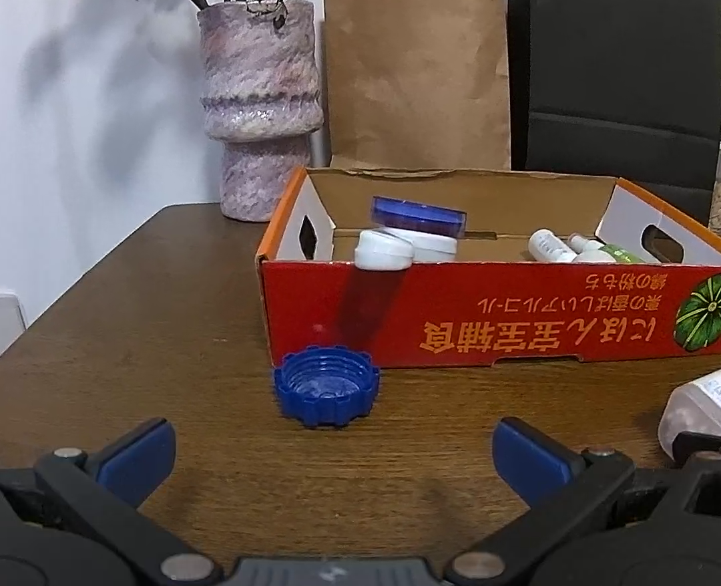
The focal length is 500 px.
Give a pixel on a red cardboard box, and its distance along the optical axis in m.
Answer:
[505,315], 0.269 m

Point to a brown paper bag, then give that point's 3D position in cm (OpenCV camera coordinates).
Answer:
(418, 74), at (6.5, -23.4, 49.7)

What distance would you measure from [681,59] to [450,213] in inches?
14.74

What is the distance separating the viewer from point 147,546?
0.200ft

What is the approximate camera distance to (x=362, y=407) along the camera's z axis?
0.796ft

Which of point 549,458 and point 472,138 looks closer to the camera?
point 549,458

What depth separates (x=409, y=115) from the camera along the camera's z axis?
1.684 feet

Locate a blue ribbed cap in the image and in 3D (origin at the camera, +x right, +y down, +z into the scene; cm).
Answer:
[326, 386], at (-1.7, 4.8, 25.3)

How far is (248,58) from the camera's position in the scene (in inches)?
17.34

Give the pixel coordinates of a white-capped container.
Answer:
(383, 249)

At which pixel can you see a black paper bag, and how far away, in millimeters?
(615, 67), 439 millimeters

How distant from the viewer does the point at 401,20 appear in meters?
0.483

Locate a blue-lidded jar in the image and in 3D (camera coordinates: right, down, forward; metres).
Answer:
(418,218), at (0.037, -0.047, 0.311)

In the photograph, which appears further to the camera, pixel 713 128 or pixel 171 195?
pixel 171 195

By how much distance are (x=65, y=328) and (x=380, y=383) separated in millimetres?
242

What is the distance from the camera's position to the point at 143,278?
1.330ft

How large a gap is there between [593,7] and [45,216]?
0.790 m

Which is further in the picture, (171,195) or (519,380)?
(171,195)

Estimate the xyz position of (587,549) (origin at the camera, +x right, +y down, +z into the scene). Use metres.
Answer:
(0.033, 0.037, 0.060)

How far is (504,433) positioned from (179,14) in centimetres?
62.0

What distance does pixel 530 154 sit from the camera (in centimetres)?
48.5

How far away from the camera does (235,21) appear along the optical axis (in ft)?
1.392

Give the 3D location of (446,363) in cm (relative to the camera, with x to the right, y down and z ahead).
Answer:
(5.1, 4.1, 28.7)
